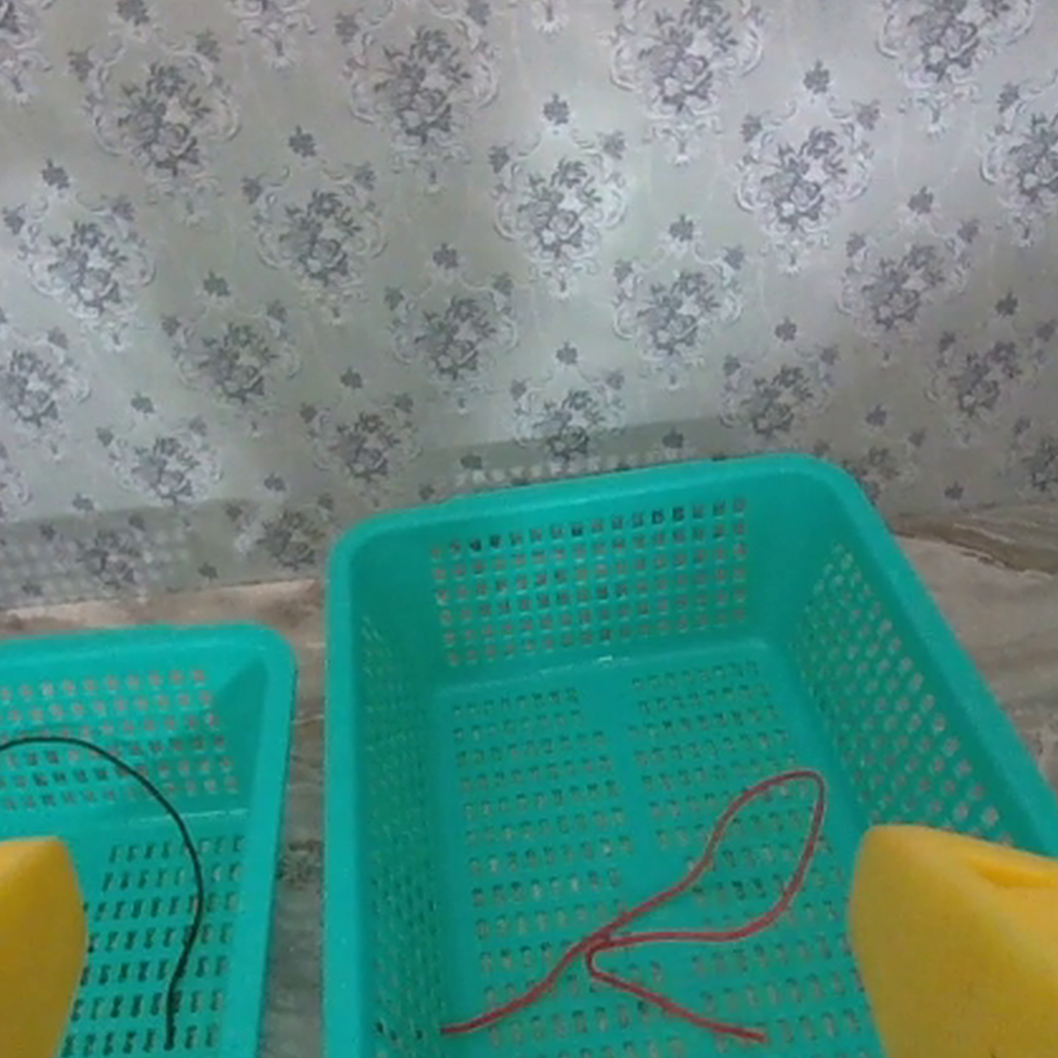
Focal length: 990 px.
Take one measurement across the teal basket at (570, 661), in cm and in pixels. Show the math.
Actual size ≈ 26.5 cm
Edge pixels: (328, 785), (1046, 785)
Size in the image = 1046 − 328 = 718 px
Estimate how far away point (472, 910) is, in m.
0.446
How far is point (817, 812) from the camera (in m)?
0.460
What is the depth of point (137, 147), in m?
0.443
